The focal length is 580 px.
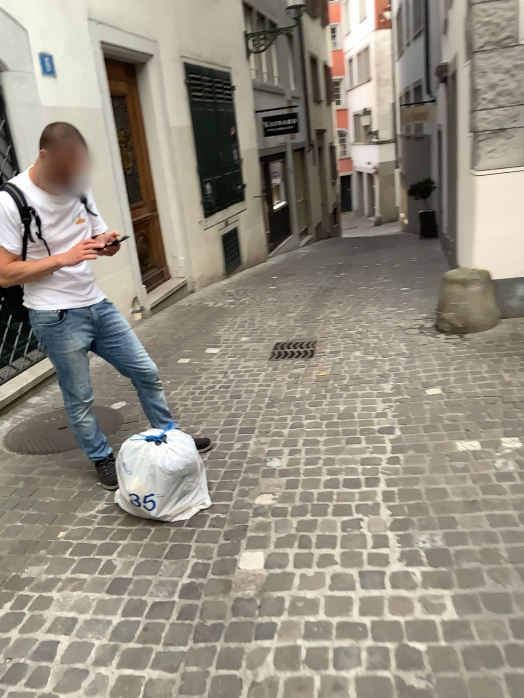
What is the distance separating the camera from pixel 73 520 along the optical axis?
8.71 feet

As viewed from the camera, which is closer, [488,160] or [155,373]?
[155,373]

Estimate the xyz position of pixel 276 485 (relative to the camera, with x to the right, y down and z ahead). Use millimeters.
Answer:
(60, 663, 2773)

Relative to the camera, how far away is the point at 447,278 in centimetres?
459

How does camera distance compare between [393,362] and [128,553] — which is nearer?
[128,553]

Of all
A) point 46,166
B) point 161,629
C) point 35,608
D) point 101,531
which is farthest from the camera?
point 101,531

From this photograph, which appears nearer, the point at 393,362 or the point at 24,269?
the point at 24,269

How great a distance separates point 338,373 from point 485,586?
7.39 ft

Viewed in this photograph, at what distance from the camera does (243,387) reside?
13.4ft

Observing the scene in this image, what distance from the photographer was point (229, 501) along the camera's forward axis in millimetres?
2688

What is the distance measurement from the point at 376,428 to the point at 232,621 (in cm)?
151

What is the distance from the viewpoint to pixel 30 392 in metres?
4.28

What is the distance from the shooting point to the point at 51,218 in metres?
2.52

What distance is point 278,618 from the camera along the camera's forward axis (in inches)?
76.8

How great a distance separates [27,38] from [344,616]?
15.0ft

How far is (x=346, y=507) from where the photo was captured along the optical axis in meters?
2.52

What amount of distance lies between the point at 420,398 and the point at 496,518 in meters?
1.27

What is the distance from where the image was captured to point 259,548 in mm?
2328

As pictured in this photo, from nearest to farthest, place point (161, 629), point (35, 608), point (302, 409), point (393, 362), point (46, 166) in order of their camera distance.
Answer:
point (161, 629) → point (35, 608) → point (46, 166) → point (302, 409) → point (393, 362)

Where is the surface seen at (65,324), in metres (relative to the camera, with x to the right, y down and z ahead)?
(-0.89, -0.10, 2.62)

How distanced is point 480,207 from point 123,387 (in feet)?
10.0

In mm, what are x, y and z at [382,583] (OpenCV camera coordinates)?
(419, 833, 2039)

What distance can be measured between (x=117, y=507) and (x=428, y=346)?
105 inches
